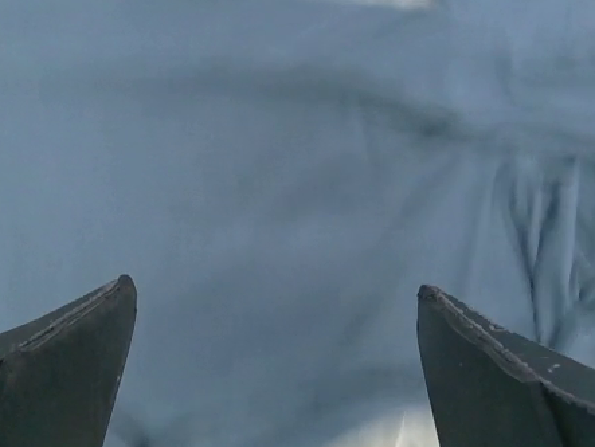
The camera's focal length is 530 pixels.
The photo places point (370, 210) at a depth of 40.7 centimetres.
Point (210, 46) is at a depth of 37.1 centimetres.
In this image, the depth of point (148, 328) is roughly 34.5 centimetres.
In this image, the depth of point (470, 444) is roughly 10.2 centimetres.
